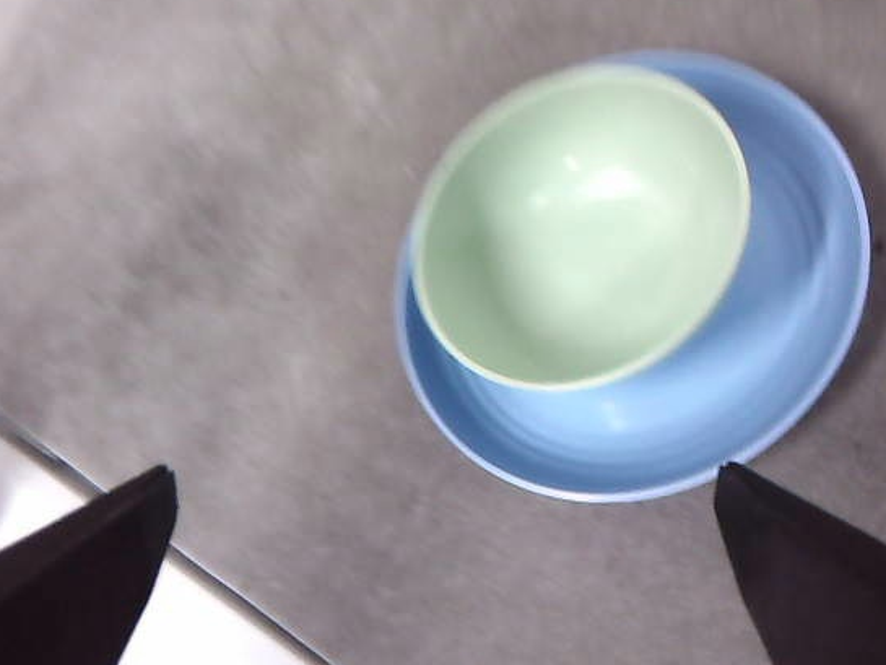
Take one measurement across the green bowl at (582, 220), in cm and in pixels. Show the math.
Actual size ~ 13.7 cm
Edges: (413, 226), (747, 226)
Size in pixels = 747 - 413 = 334 px
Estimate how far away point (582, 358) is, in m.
0.322
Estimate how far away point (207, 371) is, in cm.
44.2
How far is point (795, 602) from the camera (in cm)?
9.9
